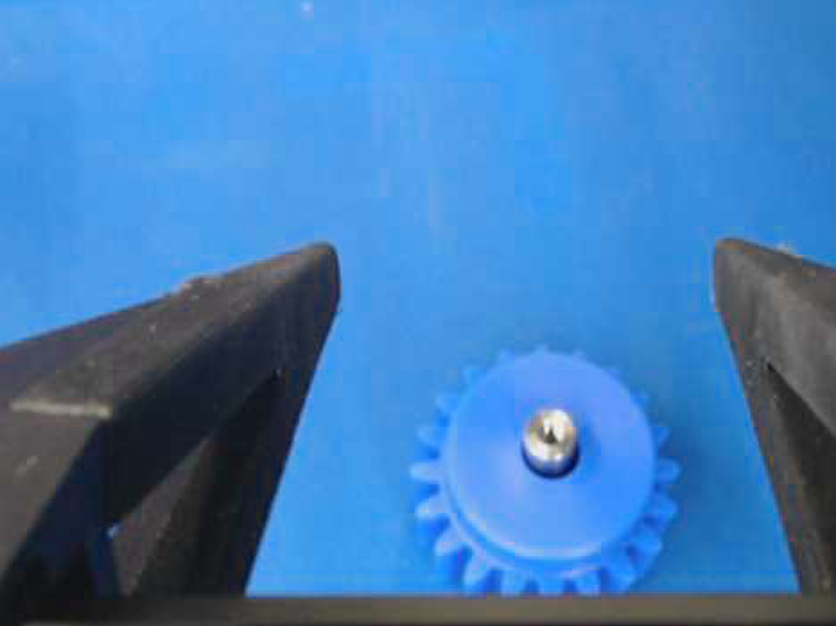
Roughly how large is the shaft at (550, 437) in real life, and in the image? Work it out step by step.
Physical size ≈ 1.5 cm
Endpoints: (550, 408), (550, 478)
Size in pixels = 478 − 408 = 70 px
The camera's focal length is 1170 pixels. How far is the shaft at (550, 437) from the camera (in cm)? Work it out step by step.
Distance = focal length × physical size / size in pixels = 1170 × 1.5 / 70 = 25.1 cm
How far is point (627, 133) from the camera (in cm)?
36.2
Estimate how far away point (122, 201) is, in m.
0.338
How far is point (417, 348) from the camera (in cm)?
32.0
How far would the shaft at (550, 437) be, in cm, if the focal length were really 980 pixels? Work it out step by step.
Distance = focal length × physical size / size in pixels = 980 × 1.5 / 70 = 21.0 cm
